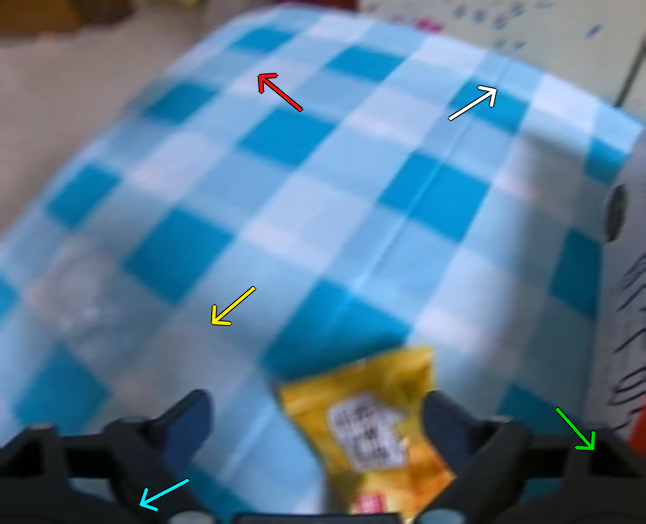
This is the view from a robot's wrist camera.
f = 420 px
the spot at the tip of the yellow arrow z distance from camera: 21.0 cm
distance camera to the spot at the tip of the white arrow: 30.5 cm
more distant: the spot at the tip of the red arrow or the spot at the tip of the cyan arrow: the spot at the tip of the red arrow
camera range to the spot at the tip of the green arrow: 7.0 cm
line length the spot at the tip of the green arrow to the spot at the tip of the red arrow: 34.1 cm
